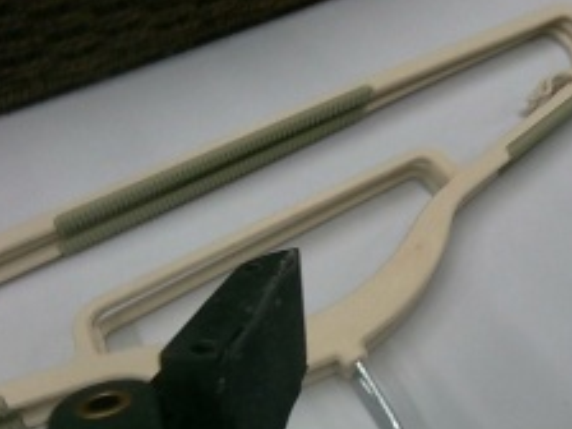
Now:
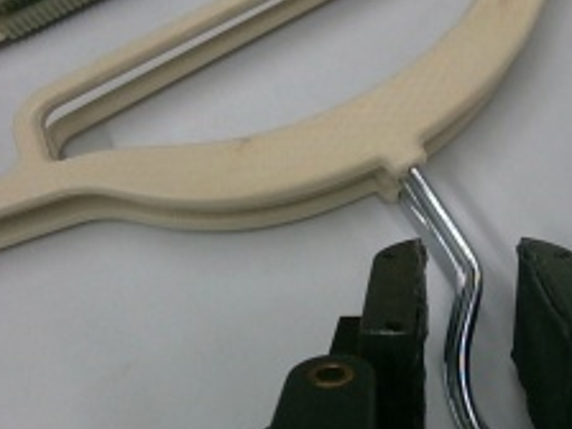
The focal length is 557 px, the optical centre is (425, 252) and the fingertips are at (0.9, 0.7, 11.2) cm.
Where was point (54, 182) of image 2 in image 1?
[102, 370]
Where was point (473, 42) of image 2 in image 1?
[399, 273]
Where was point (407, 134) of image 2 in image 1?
[353, 339]
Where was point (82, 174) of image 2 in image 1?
[122, 365]
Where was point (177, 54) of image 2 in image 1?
[191, 272]
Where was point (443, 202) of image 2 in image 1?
[379, 382]
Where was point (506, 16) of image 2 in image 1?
[420, 257]
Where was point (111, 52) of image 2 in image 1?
[144, 270]
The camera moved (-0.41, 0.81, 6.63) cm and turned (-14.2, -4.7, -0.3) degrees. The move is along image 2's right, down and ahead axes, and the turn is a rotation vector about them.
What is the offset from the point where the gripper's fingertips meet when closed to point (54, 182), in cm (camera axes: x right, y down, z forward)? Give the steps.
Same point in image 1: (102, 370)
Lens distortion: small
Corrected for the turn = (102, 370) rotated by (14.2, 4.7, 0.3) degrees = (166, 227)
Disparity in x = 166 - 54 = 112 px
Pixels from centre = 166 - 425 = -259 px
Depth = (focal length * move right - pixels from centre * move ahead) / disparity = (557 * (-0.41) - (-259) * 6.63) / 112 = (-228.37 - (-1717.17)) / 112 = 1488.8 / 112 = 13.3 cm
Right of the camera = (x - centre x) * depth / focal length = (54 - 425) * 13.3 / 557 = -8.9 cm
Down from the camera = (y - centre y) * depth / focal length = (182 - 252) * 13.3 / 557 = -1.7 cm
Offset = (right, down, depth) - fingertips = (-8.9, -1.7, 13.3) - (0.9, 0.7, 11.2) = (-9.8, -2.4, 2.1) cm
Between the fingers? no
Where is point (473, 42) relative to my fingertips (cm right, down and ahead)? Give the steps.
Same point in image 1: (399, 273)
Lens distortion: small
Corrected for the turn = (399, 273) rotated by (14.2, 4.7, 0.3) degrees = (445, 133)
Disparity in y = 133 - 42 = 91 px
Pixels from centre = 133 - 252 = -119 px
Depth = (focal length * move down - pixels from centre * move ahead) / disparity = (557 * 0.81 - (-119) * 6.63) / 91 = (451.17 - (-788.97)) / 91 = 1240.14 / 91 = 13.6 cm
Right of the camera = (x - centre x) * depth / focal length = (473 - 425) * 13.6 / 557 = 1.2 cm
Down from the camera = (y - centre y) * depth / focal length = (42 - 252) * 13.6 / 557 = -5.1 cm
Offset = (right, down, depth) - fingertips = (1.2, -5.1, 13.6) - (0.9, 0.7, 11.2) = (0.3, -5.8, 2.4) cm
Between the fingers? no
